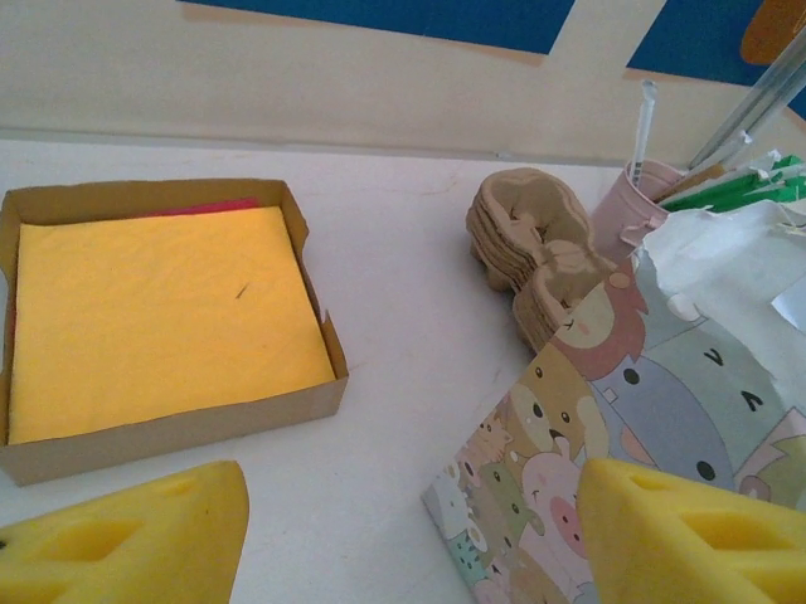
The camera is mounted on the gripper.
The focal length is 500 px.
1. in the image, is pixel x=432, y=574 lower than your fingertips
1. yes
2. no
1
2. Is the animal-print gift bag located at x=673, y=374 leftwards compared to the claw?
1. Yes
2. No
2
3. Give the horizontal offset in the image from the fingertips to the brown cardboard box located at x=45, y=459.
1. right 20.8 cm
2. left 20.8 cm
2
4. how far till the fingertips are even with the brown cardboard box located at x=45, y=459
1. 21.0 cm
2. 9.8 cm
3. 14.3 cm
3
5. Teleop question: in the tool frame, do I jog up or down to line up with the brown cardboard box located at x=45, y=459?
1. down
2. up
1
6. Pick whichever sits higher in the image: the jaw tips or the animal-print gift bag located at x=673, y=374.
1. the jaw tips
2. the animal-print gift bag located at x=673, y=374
2
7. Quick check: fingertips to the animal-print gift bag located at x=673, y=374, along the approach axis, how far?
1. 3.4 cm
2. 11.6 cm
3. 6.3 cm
3
